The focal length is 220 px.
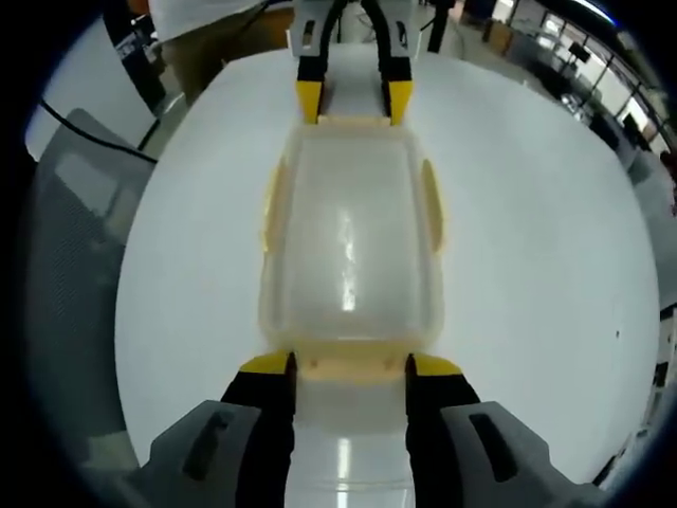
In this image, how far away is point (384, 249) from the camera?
13.9 centimetres

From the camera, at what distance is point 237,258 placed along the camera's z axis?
0.140 m

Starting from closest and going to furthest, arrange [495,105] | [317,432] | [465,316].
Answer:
[317,432], [465,316], [495,105]

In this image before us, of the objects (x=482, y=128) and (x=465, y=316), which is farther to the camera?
(x=482, y=128)

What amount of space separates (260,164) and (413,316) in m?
0.162

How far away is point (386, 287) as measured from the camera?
0.434 ft

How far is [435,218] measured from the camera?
144 mm

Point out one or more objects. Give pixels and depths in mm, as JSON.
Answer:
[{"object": "yellow latches", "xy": [432, 206], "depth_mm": 147}]

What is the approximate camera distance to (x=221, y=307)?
0.129 meters

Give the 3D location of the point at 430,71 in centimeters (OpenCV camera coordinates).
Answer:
(12.0, -26.7, 22.5)

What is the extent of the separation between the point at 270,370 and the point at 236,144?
7.60 inches

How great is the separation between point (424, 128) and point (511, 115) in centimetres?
17.3

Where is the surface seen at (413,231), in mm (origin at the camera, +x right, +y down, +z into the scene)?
(44, -16, 143)

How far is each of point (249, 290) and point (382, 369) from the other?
0.309 ft

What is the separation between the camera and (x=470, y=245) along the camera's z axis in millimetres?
142

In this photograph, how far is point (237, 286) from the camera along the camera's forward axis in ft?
0.439

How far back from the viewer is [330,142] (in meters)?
0.169

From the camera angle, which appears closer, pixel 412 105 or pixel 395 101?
pixel 395 101
